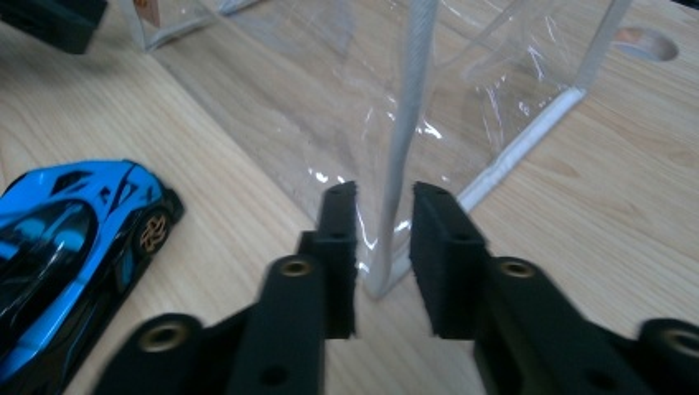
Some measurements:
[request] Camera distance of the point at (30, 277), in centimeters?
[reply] 13.1 cm
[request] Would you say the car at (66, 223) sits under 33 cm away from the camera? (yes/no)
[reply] yes
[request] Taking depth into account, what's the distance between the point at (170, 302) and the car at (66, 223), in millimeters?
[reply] 54 mm
